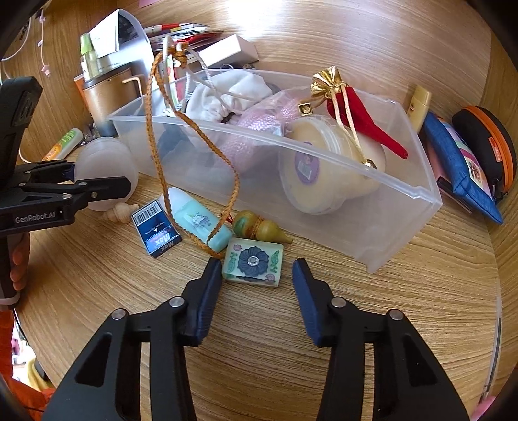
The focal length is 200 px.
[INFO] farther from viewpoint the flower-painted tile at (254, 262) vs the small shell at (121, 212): small shell
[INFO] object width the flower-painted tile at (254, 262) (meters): 0.034
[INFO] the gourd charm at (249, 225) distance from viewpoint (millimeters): 132
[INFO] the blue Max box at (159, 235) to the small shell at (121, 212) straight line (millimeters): 48
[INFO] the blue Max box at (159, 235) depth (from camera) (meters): 0.136
